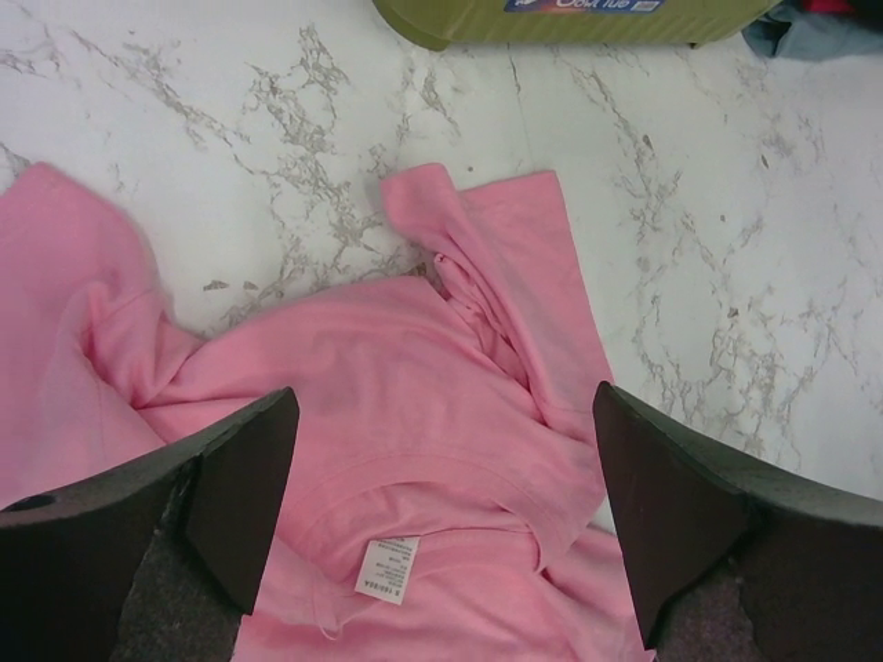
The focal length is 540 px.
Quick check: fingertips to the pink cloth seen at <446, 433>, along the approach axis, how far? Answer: About 9.1 cm.
